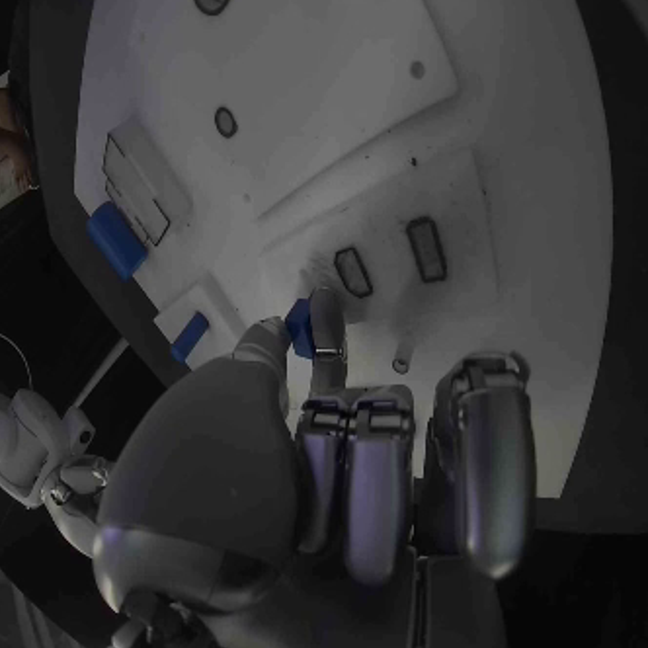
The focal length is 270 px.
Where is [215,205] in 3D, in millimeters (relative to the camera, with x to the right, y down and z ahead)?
(-66, -61, 153)

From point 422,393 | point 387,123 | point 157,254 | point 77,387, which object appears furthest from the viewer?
point 77,387

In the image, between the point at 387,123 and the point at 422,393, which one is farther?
the point at 422,393

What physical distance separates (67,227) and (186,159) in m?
0.39

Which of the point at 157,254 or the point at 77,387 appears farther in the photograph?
the point at 77,387

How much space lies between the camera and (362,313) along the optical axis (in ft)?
0.47

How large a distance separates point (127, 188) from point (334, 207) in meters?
0.15

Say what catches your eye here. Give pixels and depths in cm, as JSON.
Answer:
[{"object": "small blue peg", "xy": [303, 328], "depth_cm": 13.4}]

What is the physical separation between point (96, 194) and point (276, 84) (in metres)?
0.24

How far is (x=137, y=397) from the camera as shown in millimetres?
1263

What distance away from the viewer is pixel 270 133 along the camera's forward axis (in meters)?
0.10

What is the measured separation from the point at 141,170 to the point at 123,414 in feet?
5.07

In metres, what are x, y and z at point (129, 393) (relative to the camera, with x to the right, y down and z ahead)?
(-1.116, 0.302, 1.234)

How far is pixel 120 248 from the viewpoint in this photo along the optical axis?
0.19 meters

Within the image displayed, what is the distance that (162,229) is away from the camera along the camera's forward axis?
0.15 m

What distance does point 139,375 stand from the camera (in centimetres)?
127.9

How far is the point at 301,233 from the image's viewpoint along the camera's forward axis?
13.0cm

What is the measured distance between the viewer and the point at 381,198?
0.10m
